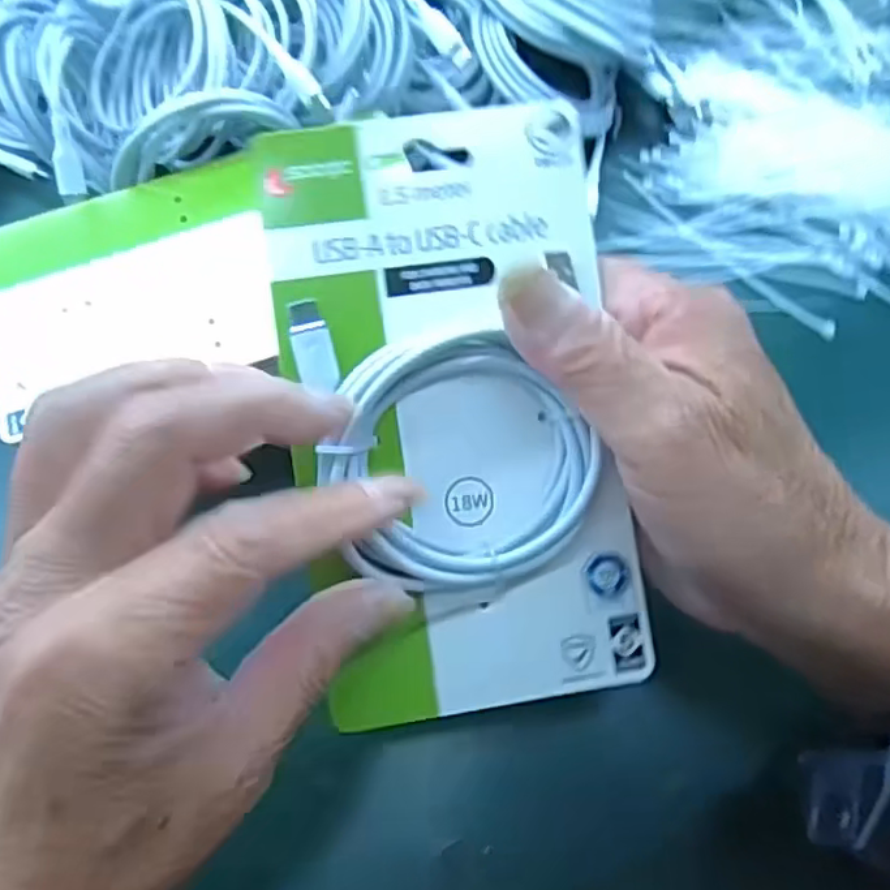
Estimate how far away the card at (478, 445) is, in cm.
23.2
